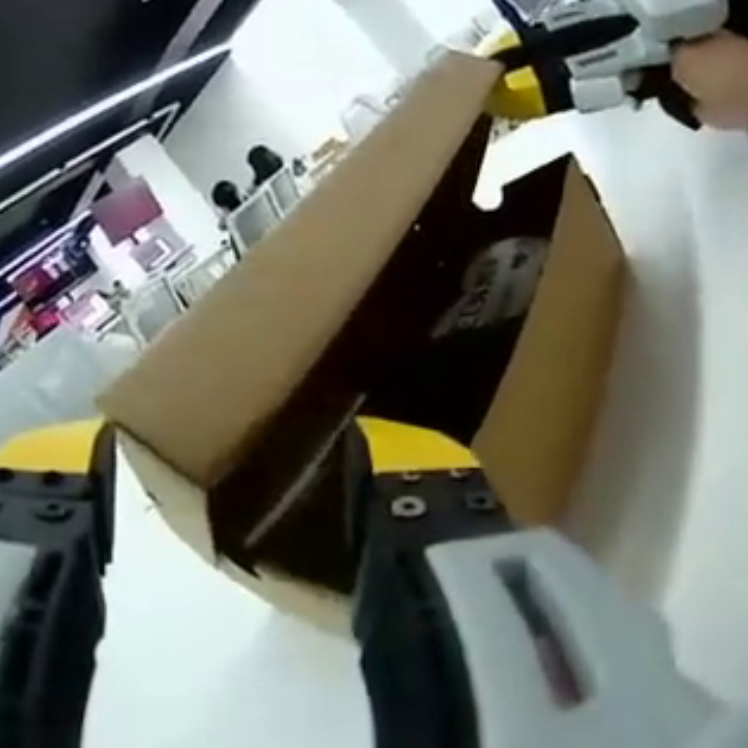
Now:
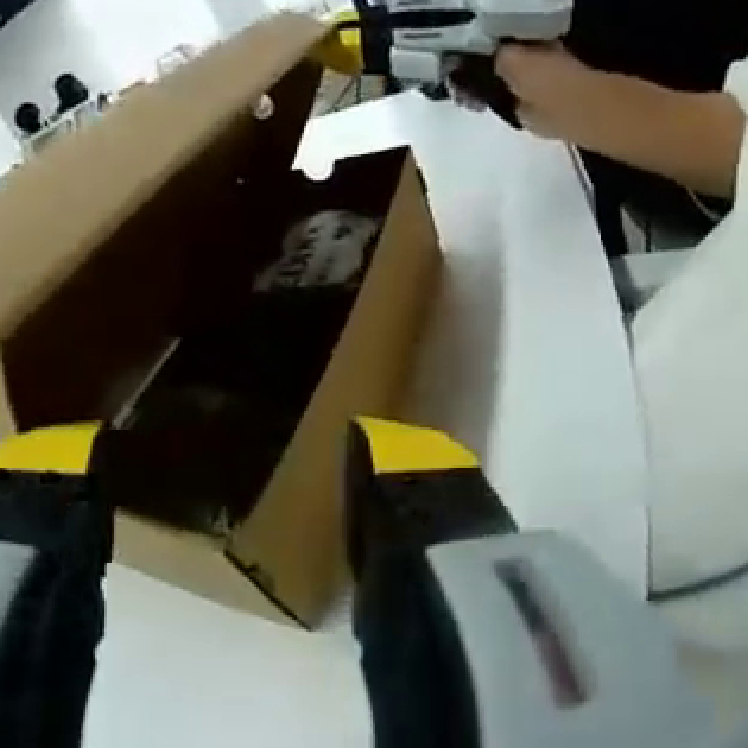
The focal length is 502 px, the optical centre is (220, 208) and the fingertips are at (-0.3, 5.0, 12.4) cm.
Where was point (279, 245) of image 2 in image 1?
[459, 286]
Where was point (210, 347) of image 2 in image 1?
[391, 402]
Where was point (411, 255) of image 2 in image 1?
[590, 273]
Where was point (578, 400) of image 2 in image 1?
out of view
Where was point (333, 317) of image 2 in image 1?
[501, 351]
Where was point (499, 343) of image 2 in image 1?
[698, 357]
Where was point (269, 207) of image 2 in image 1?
[449, 249]
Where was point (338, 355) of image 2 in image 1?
[502, 391]
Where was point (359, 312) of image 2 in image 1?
[526, 342]
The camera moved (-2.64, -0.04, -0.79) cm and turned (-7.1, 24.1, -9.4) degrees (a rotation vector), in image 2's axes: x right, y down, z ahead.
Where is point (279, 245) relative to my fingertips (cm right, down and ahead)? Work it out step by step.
Same point in image 1: (459, 286)
Lens distortion: too large to triangulate
Depth by eye ≈ 34.1 cm
Right of the camera = (x - centre x) · depth / focal length = (279 - 220) · 34.1 / 502 = 4.0 cm
Down from the camera = (y - centre y) · depth / focal length = (245 - 208) · 34.1 / 502 = 2.5 cm
From the fingertips = (right, down, depth) - fingertips = (4.0, 2.5, 34.1) - (-0.3, 5.0, 12.4) = (4.3, -2.5, 21.7) cm
Is that point where the fingertips would close? no
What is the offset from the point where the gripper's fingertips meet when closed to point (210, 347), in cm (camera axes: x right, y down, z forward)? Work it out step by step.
Same point in image 1: (391, 402)
Lens distortion: too large to triangulate
Depth by eye ≈ 28.2 cm
Right of the camera ≈ -0.6 cm
Down from the camera ≈ 8.1 cm
From the fingertips = (right, down, depth) - fingertips = (-0.6, 8.1, 28.2) - (-0.3, 5.0, 12.4) = (-0.3, 3.1, 15.8) cm
Is that point where the fingertips would close? no
